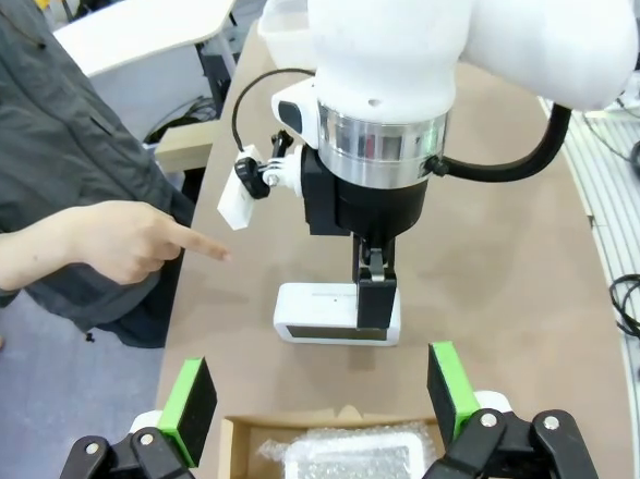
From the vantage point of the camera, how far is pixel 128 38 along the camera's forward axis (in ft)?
3.330

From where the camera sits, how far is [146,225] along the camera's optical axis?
0.356 m

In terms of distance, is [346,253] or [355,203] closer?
[355,203]

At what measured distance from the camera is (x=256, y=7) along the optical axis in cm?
269.7

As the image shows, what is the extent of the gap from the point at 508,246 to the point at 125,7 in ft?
4.989

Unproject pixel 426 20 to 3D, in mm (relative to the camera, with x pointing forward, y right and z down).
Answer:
(163, 50, -104)

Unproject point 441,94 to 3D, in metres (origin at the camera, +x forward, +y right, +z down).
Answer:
(0.204, 0.067, -0.081)

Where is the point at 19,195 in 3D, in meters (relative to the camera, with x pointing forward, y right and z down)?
(0.428, -0.410, -0.063)

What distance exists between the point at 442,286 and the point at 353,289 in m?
0.132

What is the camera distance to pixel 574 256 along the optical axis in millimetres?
466

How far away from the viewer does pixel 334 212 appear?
28.7cm

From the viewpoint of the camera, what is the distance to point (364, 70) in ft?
0.623

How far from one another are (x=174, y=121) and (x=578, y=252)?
7.111ft

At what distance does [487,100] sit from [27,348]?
7.111 ft

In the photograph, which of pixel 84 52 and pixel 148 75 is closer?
pixel 84 52

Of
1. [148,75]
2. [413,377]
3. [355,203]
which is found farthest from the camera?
[148,75]

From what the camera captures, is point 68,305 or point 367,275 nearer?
point 367,275

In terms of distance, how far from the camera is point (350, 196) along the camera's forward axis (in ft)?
0.865

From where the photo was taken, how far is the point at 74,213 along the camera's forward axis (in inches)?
13.93

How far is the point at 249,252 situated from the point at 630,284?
0.657 meters

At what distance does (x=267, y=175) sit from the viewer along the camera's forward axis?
28.7 centimetres

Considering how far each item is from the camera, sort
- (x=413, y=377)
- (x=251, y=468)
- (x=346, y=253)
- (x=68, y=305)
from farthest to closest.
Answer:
(x=68, y=305)
(x=346, y=253)
(x=413, y=377)
(x=251, y=468)

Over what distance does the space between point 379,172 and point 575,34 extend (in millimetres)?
138
